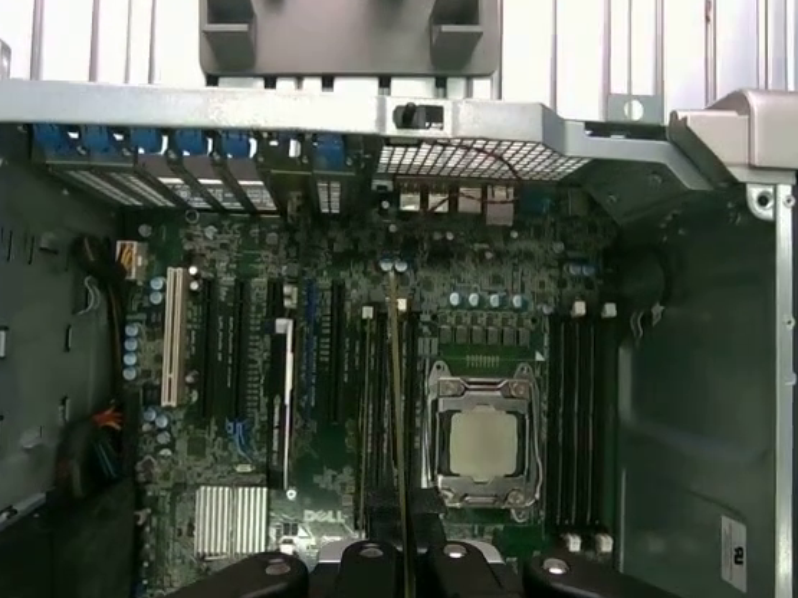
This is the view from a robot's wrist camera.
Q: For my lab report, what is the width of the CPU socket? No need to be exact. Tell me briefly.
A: Side to side, the width of the CPU socket is about 7 centimetres.
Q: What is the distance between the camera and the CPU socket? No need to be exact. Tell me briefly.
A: Seen from the camera, the CPU socket lies at a depth of 36 centimetres.
